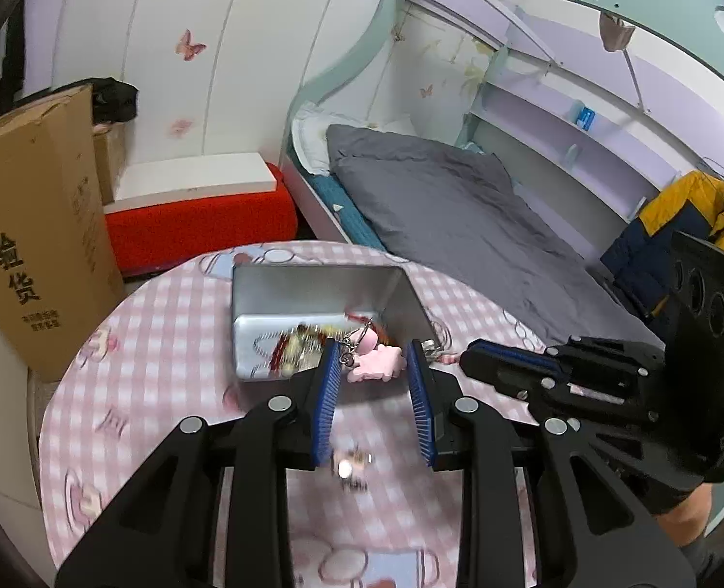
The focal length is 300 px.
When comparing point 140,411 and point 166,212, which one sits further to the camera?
point 166,212

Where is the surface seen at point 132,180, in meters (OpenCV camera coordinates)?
(-0.864, -0.399, 0.814)

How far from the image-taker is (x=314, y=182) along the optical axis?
1.06m

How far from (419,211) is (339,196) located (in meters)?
0.28

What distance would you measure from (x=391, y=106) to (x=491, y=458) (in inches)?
63.14

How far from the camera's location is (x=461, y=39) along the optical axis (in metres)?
1.11

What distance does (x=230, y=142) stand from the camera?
42.85 inches

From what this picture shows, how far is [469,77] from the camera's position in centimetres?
133.3

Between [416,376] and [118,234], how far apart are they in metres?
1.10

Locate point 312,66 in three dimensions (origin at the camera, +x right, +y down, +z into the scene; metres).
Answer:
(-0.222, -0.953, 0.988)

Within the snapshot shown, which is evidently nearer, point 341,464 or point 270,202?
point 341,464

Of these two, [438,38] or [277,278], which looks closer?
[277,278]

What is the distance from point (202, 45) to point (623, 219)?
1913 mm

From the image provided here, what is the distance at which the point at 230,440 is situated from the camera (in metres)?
0.07

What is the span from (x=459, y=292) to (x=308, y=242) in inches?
7.75

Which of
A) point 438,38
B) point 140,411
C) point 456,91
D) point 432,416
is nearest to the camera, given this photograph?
point 432,416

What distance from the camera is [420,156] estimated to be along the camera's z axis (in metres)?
1.19

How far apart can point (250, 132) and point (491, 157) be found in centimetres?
129.6

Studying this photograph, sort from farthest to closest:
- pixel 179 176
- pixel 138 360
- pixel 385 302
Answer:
pixel 179 176 > pixel 385 302 > pixel 138 360

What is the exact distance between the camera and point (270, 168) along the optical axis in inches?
48.44

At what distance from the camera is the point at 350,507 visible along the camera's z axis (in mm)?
168

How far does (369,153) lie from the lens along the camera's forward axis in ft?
3.58

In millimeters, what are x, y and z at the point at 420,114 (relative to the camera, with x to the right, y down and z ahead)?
(318, -987, 1426)
